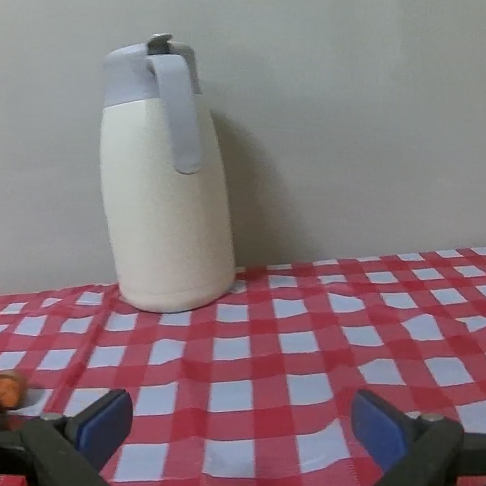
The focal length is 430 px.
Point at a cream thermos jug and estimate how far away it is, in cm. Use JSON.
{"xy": [163, 180], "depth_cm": 37.0}
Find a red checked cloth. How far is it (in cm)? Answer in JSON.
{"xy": [243, 388], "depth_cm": 30.1}
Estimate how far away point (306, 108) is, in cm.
46.7
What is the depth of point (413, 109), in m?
0.463
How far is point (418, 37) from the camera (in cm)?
42.6
